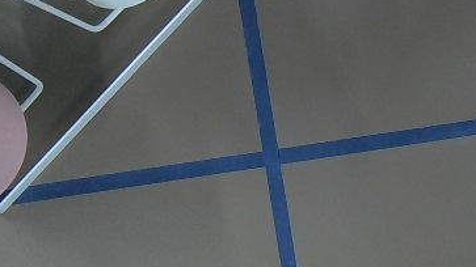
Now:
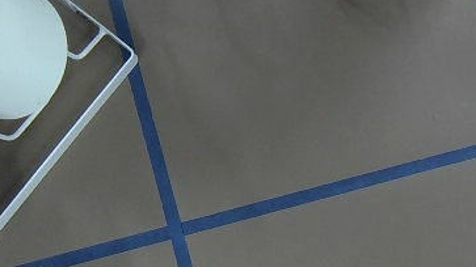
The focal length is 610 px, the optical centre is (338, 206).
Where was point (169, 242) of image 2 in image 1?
[263, 170]
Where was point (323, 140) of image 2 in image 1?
[448, 73]
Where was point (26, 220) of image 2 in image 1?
[106, 126]
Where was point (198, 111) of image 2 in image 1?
[310, 22]
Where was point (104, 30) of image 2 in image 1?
out of view
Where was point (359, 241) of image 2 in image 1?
[473, 193]
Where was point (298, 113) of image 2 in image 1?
[424, 37]
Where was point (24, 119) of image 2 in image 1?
[111, 8]
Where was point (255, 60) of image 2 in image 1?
out of view
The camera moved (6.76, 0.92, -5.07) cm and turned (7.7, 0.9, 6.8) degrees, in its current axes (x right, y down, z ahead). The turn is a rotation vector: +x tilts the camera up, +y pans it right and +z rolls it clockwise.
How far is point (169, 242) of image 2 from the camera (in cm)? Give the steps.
Match in image 1: (263, 170)
Lens distortion: small
Corrected for the turn = (263, 170) rotated by (-7.7, -0.9, -6.8) degrees = (254, 262)
Shift in x = 254 - 169 = 85 px
Pixels from centre = 254 - 338 = -84 px
Depth = (focal length · move right - pixels from centre · move ahead) / shift = (610 · 6.76 - (-84) · (-5.07)) / 85 = (4123.6 - 425.88) / 85 = 3697.72 / 85 = 43.5 cm
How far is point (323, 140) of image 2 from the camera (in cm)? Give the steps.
Match in image 1: (448, 73)
Lens distortion: small
Corrected for the turn = (448, 73) rotated by (-7.7, -0.9, -6.8) degrees = (425, 146)
Shift in x = 425 - 323 = 102 px
Pixels from centre = 425 - 338 = 87 px
Depth = (focal length · move right - pixels from centre · move ahead) / shift = (610 · 6.76 - 87 · (-5.07)) / 102 = (4123.6 - (-441.09)) / 102 = 4564.69 / 102 = 44.8 cm
